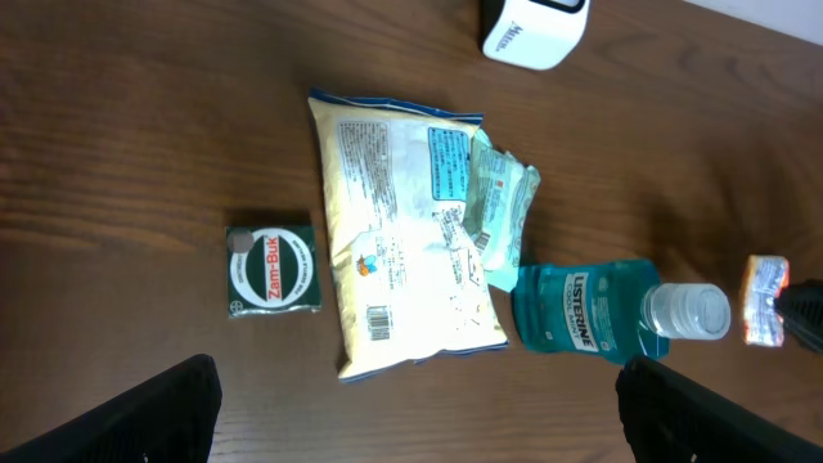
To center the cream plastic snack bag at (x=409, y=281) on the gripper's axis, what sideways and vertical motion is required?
You'd move 0.4 cm to the left and 9.5 cm down.

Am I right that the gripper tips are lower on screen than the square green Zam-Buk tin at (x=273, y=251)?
Yes.

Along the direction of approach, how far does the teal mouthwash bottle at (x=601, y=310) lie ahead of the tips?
About 16.2 cm.

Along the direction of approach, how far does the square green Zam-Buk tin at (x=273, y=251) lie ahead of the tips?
About 18.6 cm.

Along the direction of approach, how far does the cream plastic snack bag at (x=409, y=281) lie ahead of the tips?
About 18.9 cm.

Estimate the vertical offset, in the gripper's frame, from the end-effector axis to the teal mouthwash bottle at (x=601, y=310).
For the arm to point straight at the teal mouthwash bottle at (x=601, y=310), its up/down shift in the gripper's frame is 10.2 cm down.

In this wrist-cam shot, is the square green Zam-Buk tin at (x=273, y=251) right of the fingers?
no

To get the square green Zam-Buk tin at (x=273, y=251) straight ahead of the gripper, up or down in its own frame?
You'd move down.

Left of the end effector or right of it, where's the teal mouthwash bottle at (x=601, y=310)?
Hmm, right.

